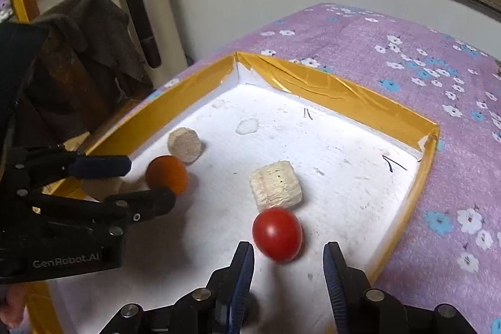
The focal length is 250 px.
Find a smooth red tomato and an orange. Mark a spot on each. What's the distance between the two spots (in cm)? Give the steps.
Smooth red tomato: pixel (276, 226), depth ≈ 13.3 cm
Orange: pixel (166, 172), depth ≈ 15.7 cm
Gap in the image plane ≈ 8.5 cm
Depth gap = 15.7 − 13.3 = 2.4 cm
Total distance = √(gap in the image plane² + depth gap²) = √(8.5² + 2.4²) = 8.8 cm
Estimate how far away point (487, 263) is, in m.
0.129
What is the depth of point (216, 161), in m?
0.197
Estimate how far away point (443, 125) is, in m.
0.214
